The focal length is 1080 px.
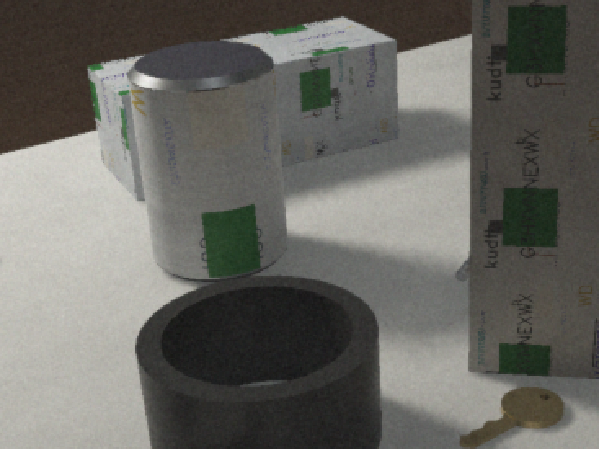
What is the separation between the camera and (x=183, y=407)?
1.288ft

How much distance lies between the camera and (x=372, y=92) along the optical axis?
2.352 feet

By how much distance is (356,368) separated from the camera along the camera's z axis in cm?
39.8

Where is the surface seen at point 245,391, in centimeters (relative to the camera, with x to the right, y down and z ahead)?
(-1.9, 6.0, 38.9)

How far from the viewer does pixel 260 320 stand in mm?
467

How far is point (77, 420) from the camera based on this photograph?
46.2 cm

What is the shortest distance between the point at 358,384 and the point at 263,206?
176 millimetres

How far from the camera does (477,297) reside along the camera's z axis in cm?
45.9

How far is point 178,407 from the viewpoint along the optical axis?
0.39m

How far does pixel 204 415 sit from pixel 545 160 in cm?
16.5

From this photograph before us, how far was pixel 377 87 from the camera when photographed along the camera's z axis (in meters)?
0.72

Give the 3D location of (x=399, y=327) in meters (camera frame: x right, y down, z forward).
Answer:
(0.047, 0.049, 0.515)

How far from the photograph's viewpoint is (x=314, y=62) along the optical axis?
69.0cm

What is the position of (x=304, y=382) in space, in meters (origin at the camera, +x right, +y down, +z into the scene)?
(0.002, 0.057, 0.391)
